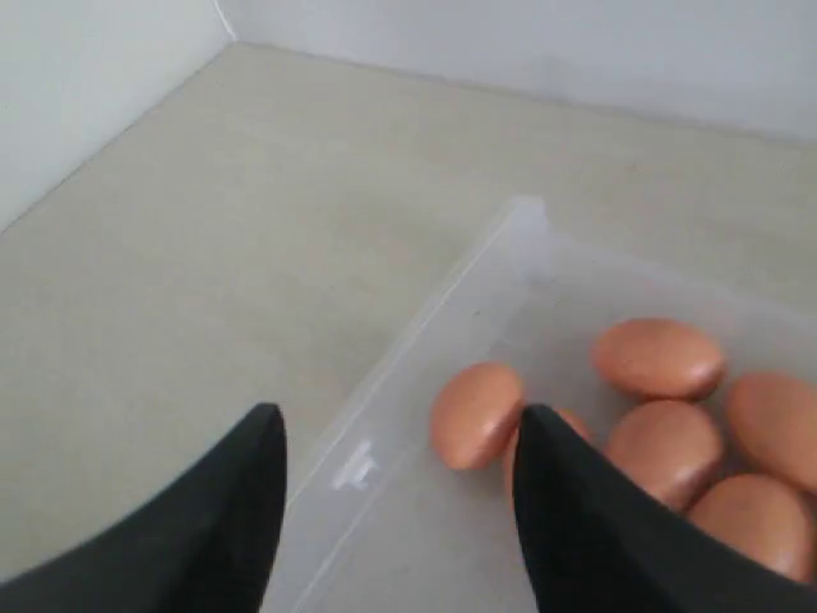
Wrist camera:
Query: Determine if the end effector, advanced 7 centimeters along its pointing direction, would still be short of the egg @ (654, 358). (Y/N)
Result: Y
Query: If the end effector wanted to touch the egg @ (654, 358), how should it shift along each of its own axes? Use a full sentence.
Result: You'd move 11.7 centimeters to the right, 6.4 centimeters down and 15.9 centimeters forward.
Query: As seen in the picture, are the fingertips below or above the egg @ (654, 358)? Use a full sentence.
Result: The fingertips appear below the egg @ (654, 358) in the picture.
